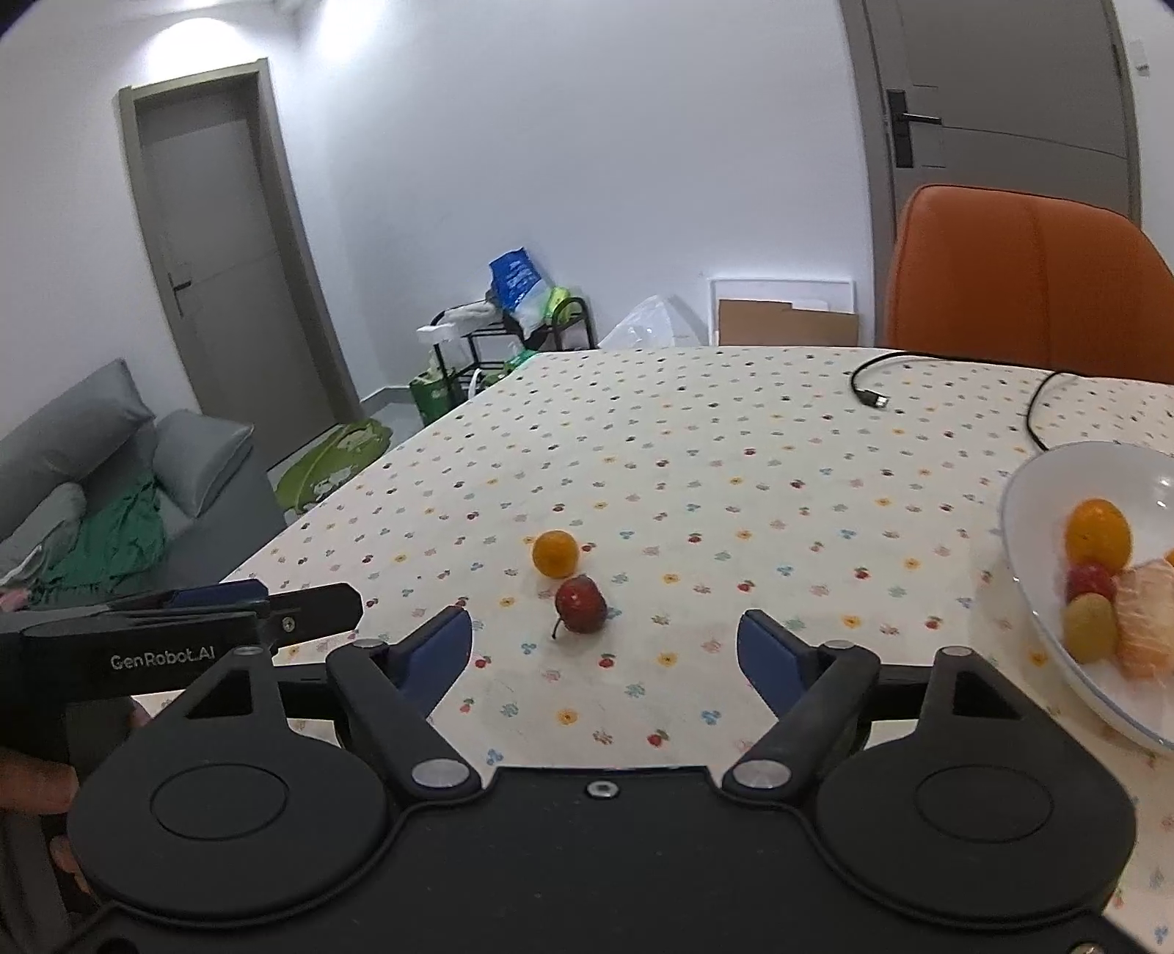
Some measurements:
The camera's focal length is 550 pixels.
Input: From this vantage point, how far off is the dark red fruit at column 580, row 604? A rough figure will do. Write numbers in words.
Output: Nine inches.
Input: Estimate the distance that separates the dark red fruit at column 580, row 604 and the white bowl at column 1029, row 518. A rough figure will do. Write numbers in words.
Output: Eight inches.
